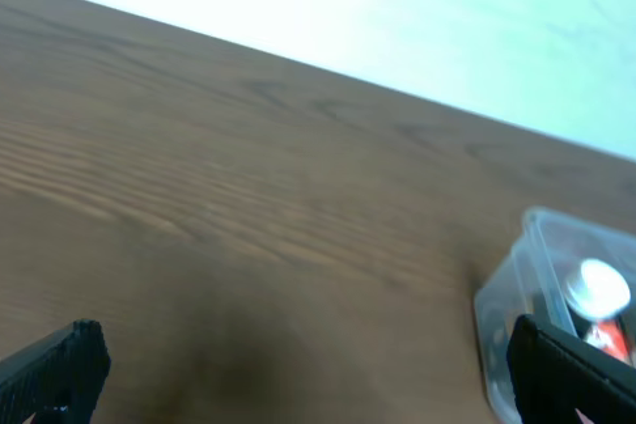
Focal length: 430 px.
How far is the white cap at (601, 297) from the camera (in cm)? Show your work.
True size ≈ 3.3 cm
Opposite edges: (576, 271), (617, 313)
Size in pixels = √((617 - 576)² + (313 - 271)²) = 59 px
Distance = focal length × true size / size in pixels = 430 × 3.3 / 59 = 24.1 cm
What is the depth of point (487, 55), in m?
0.573
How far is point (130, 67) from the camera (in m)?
0.486
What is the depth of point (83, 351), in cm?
8.7
